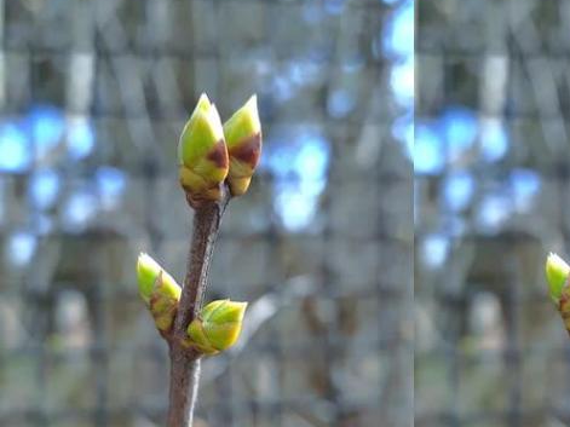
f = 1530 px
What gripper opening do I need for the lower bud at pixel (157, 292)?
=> about 0.6 cm
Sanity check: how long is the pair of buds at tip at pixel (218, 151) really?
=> about 1.6 cm
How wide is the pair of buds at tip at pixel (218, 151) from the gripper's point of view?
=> about 1.0 cm
